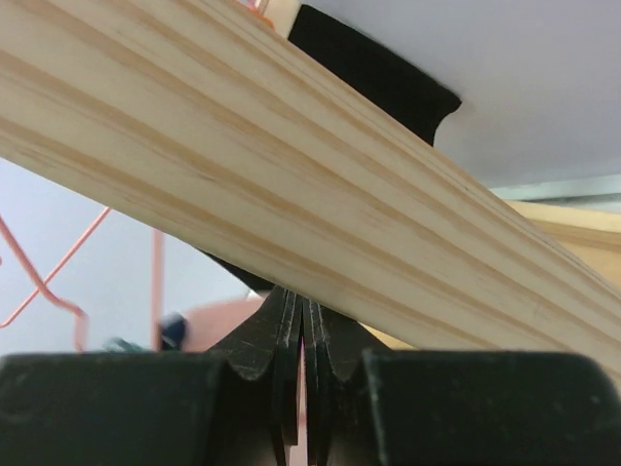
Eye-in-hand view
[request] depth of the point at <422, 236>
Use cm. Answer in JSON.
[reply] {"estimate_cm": 11.0}
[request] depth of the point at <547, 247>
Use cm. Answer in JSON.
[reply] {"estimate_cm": 13.6}
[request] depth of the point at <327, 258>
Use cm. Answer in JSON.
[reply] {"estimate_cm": 9.6}
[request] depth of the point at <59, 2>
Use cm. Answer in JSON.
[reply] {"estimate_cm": 7.1}
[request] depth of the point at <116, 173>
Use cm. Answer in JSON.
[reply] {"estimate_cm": 7.5}
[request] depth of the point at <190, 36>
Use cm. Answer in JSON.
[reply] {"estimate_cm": 8.1}
